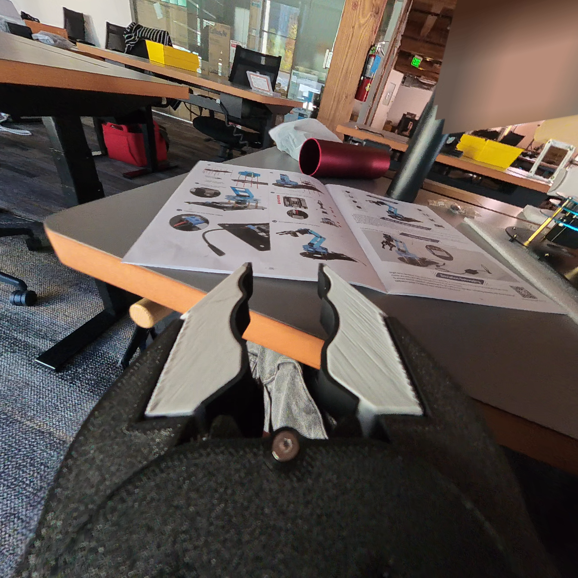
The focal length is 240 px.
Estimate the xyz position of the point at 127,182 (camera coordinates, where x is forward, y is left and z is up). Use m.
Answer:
(1.879, 1.254, 0.822)

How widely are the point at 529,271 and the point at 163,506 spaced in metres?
0.43

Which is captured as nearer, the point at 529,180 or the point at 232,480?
the point at 232,480

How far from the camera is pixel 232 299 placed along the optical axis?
0.335ft

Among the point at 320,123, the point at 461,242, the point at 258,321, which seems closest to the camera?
the point at 258,321

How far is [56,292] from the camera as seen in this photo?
0.98 metres

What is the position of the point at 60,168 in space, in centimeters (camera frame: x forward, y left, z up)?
(60.6, 57.0, 30.0)

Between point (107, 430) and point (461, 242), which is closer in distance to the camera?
point (107, 430)

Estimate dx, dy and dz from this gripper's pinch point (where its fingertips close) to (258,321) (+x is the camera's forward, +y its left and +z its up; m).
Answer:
(0.010, 0.020, -0.036)

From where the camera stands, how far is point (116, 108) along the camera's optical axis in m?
0.62

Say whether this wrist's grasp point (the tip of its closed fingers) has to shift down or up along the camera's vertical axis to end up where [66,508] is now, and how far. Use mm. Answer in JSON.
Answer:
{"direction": "down", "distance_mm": 56}

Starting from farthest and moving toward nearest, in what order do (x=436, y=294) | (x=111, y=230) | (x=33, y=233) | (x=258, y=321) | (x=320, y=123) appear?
1. (x=33, y=233)
2. (x=320, y=123)
3. (x=436, y=294)
4. (x=111, y=230)
5. (x=258, y=321)

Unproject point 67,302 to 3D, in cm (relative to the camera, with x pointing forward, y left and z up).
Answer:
(96.2, 88.0, -5.2)

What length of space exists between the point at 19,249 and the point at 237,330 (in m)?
1.61

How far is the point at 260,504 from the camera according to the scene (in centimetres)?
4.3

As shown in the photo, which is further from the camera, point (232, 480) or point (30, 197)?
point (30, 197)

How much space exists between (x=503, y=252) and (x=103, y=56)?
2131 mm

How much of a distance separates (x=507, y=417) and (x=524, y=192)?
1.54m

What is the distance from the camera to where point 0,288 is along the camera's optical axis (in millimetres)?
943

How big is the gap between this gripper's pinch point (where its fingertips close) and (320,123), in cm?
53.9

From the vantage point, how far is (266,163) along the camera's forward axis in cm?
45.4

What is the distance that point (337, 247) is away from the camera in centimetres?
24.3

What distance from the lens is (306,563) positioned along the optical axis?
38mm

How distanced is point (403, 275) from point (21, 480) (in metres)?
0.94

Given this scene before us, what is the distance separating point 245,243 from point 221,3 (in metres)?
4.98

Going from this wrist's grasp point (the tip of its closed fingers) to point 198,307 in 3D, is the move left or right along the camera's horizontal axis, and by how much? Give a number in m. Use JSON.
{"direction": "left", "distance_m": 0.037}

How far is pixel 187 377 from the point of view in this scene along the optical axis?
0.07 meters
